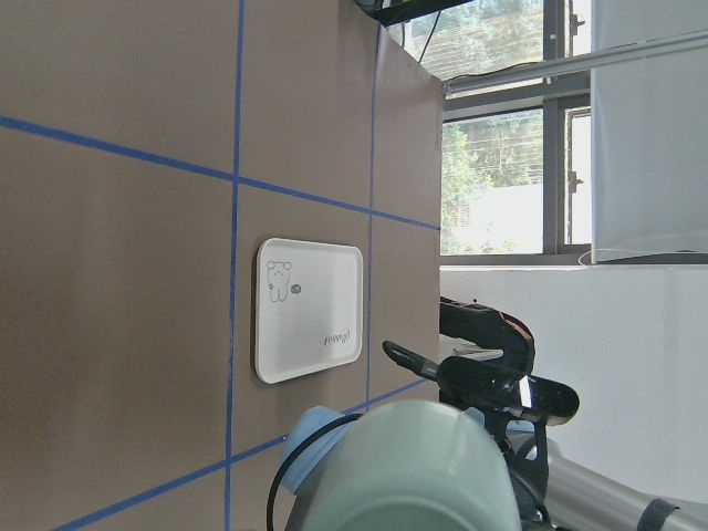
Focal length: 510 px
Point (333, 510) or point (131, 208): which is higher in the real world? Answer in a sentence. The one that's higher is point (333, 510).
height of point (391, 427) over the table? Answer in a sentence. Relative to the table, the height of point (391, 427) is 403 millimetres.
